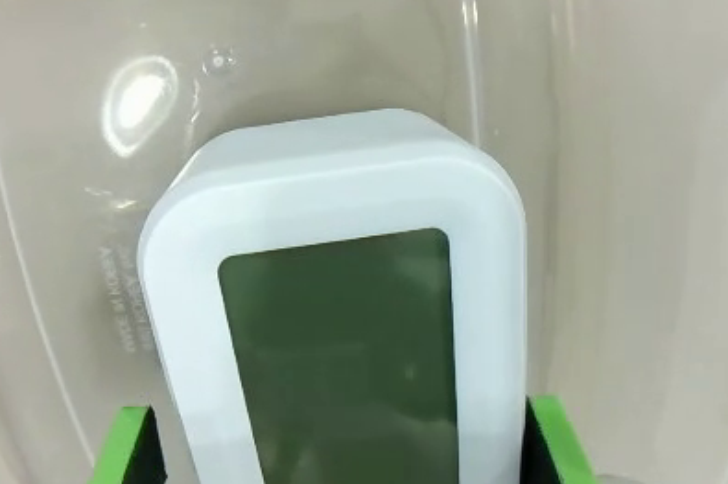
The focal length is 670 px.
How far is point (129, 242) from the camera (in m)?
0.16
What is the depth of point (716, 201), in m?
0.17
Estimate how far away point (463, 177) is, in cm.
10.3
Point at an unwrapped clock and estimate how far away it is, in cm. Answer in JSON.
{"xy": [330, 328], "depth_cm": 11.2}
